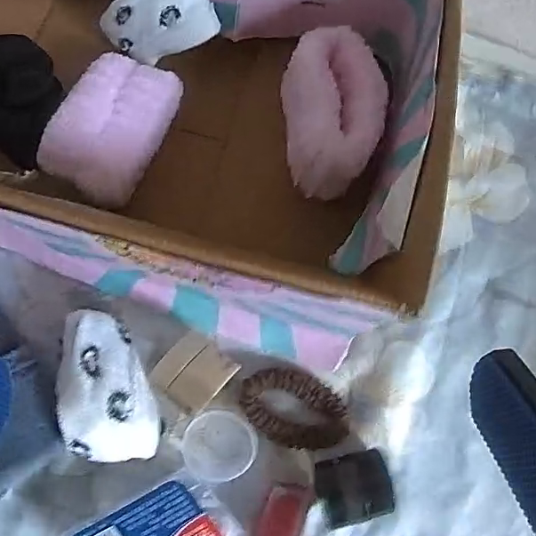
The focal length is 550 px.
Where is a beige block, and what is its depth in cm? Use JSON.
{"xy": [195, 371], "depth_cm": 22.5}
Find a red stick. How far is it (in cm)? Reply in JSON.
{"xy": [284, 517], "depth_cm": 21.4}
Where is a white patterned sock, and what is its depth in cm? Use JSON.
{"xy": [159, 15], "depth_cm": 26.2}
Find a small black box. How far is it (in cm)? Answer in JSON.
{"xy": [355, 486], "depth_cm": 20.7}
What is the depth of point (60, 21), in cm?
31.2
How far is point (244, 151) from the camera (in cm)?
28.5
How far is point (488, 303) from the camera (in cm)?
26.2
